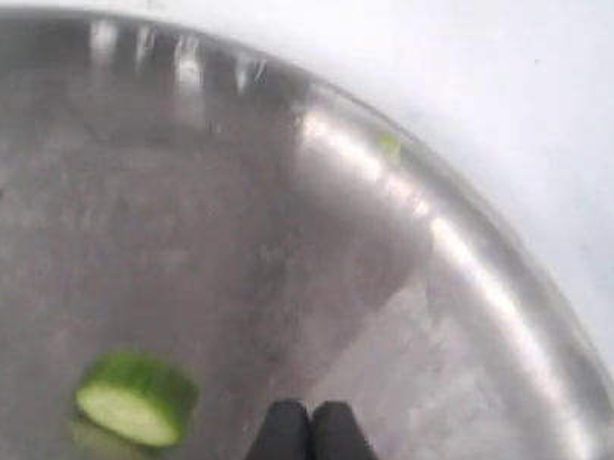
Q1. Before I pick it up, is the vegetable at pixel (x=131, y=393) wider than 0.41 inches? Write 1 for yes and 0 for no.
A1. 1

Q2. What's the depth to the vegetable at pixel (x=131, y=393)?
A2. 6.2 inches.

